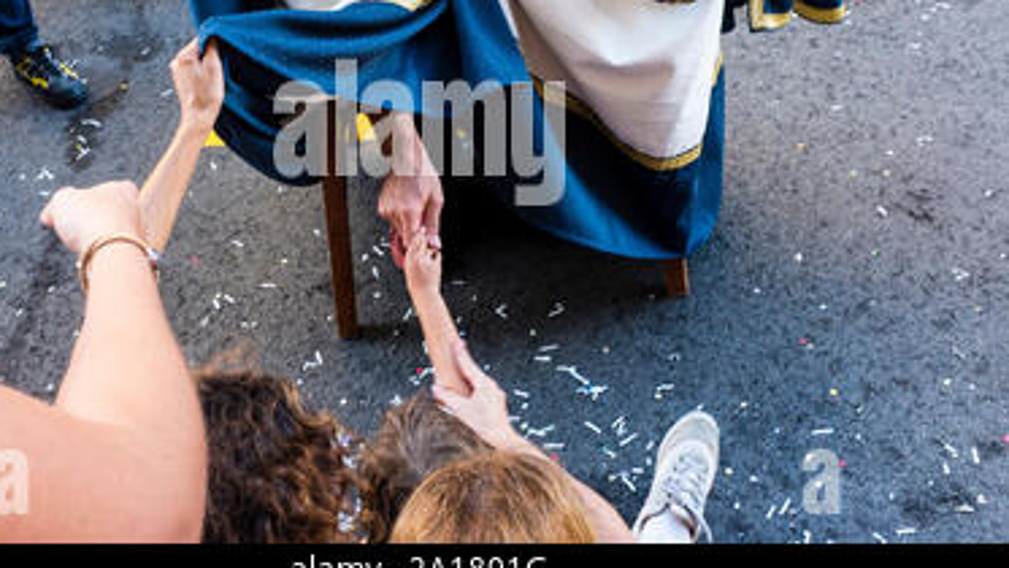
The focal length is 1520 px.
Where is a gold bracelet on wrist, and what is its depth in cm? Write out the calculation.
Position in the image: (106, 242)
Edge pixels: (77, 266), (152, 247)
Span in pixels = √((152 − 77)² + (266 − 247)²) = 77 px
Real span ≈ 7.3 cm
Distance from the camera = focal length × real span / span in pixels = 1520 × 7.3 / 77 = 144.1 cm
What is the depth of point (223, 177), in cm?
279.2
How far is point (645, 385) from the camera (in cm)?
220.7
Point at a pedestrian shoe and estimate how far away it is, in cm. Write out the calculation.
Position in the image: (685, 474)
Edge pixels: (639, 534), (701, 412)
Span in pixels = √((701 − 639)² + (534 − 412)²) = 137 px
Real span ≈ 18.1 cm
Distance from the camera = focal length × real span / span in pixels = 1520 × 18.1 / 137 = 200.8 cm
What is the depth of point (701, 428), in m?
2.078
